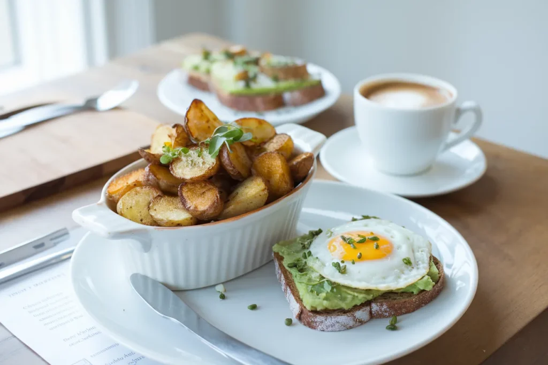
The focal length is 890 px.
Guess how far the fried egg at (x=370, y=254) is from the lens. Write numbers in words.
sixty-three centimetres
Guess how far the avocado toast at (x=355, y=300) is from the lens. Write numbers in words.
sixty centimetres
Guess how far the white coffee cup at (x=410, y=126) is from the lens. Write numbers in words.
eighty-one centimetres
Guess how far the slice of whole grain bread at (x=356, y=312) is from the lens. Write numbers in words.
sixty-one centimetres
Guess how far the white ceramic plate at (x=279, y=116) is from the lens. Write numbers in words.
ninety-seven centimetres
